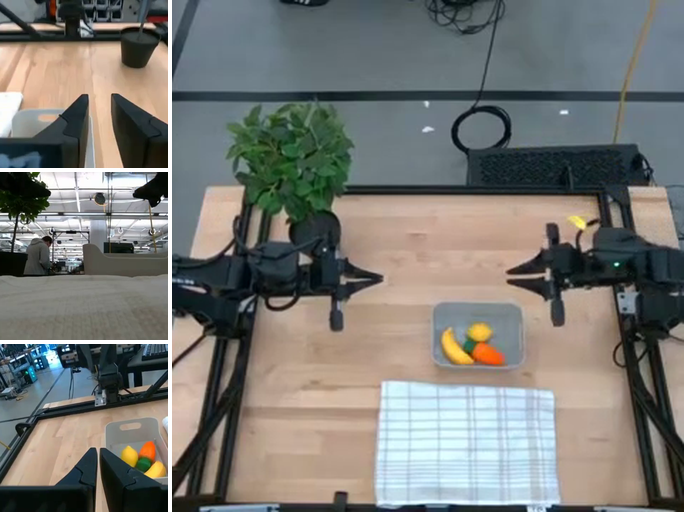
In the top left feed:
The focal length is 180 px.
Query: Any idea how wide the dark plant pot located at column 139, row 47 is?
Result: approximately 9.8 cm
